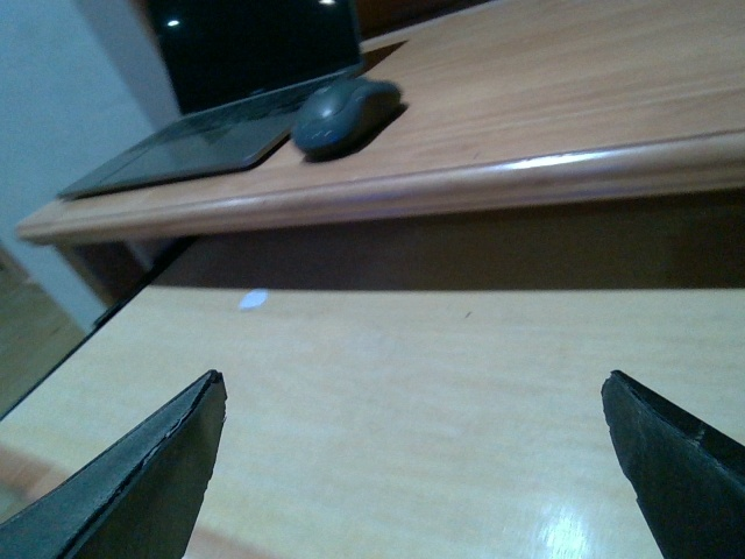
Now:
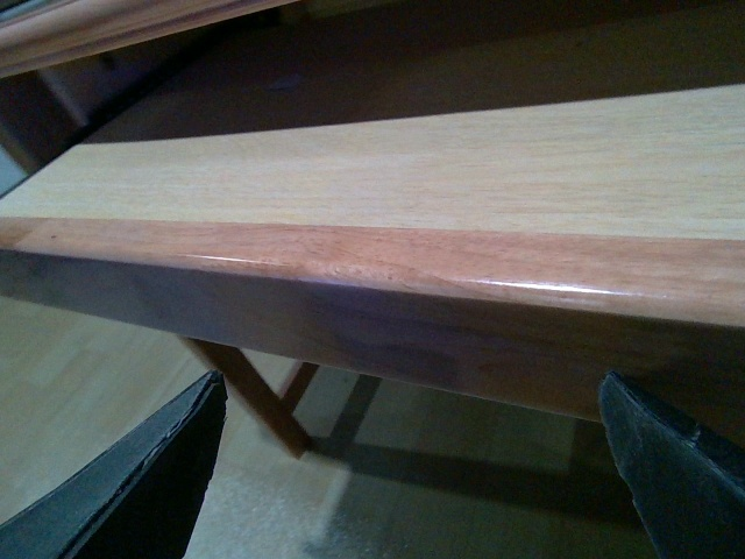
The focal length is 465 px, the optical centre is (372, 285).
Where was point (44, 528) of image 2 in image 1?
on the gripper
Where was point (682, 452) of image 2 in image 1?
on the gripper
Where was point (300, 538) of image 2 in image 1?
out of view
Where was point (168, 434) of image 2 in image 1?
on the gripper
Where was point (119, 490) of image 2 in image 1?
on the gripper
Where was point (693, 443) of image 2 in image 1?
on the gripper
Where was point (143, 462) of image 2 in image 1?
on the gripper
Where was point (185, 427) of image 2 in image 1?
on the gripper
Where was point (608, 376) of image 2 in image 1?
on the gripper
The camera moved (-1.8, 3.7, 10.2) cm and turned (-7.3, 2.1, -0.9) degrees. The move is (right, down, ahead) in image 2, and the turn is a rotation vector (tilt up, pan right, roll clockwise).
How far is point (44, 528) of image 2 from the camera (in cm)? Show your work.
Match in image 1: it moves with the camera, so can't triangulate
Depth by eye ≈ 6.0 cm
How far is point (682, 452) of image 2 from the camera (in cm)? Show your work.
Match in image 1: it moves with the camera, so can't triangulate
Depth by eye ≈ 7.7 cm
